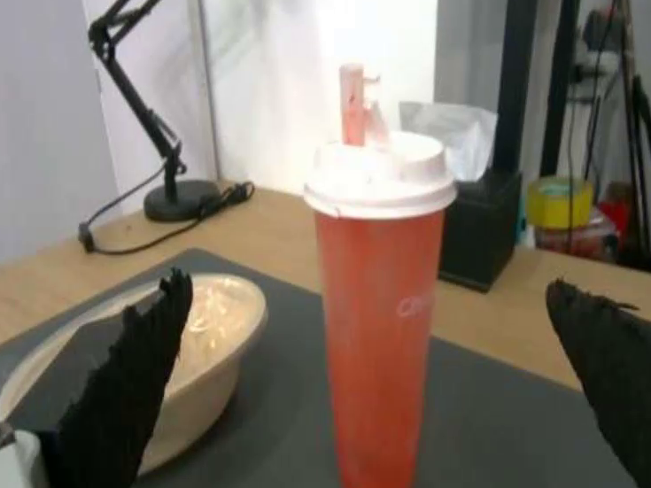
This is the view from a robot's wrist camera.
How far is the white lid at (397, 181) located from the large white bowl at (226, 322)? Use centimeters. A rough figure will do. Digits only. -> 25
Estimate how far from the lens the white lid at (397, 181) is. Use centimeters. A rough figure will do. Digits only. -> 22
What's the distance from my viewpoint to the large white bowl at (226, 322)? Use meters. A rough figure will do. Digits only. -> 0.42
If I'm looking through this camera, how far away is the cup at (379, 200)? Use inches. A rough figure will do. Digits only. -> 8
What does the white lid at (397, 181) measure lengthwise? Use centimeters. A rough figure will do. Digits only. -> 8
